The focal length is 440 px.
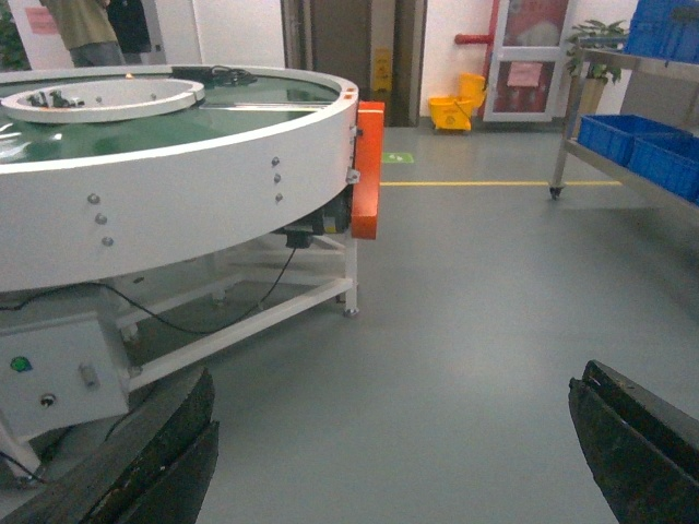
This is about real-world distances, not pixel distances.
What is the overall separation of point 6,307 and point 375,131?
43.12 inches

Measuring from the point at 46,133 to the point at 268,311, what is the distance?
817 mm

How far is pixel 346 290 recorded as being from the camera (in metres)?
1.773

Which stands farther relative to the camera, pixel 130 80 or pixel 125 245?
pixel 130 80

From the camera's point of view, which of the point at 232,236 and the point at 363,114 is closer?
the point at 232,236

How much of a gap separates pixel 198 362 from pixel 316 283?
0.530 metres

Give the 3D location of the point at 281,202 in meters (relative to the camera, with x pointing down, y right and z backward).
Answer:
(-0.178, -0.197, -1.099)

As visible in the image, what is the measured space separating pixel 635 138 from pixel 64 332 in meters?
2.503

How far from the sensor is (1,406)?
3.393 feet

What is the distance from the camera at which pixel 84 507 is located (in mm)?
64

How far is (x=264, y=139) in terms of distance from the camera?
3.291 ft

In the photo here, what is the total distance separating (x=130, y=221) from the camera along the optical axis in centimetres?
88.4

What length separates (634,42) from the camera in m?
2.367

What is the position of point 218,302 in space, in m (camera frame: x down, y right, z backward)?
(0.124, -0.600, -1.874)

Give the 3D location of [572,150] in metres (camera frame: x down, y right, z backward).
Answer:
(-0.758, 1.295, -2.686)

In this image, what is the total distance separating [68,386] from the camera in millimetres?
1073

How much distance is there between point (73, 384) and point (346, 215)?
895 mm

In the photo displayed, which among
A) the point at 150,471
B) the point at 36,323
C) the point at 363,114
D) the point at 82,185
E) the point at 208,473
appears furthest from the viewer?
the point at 363,114

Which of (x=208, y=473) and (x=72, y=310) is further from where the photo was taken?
(x=72, y=310)

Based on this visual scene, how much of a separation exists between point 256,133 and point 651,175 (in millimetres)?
1957

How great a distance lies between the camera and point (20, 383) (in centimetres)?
102.4

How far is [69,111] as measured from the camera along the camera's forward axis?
1252 millimetres

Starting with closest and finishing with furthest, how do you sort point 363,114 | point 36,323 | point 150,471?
1. point 150,471
2. point 36,323
3. point 363,114
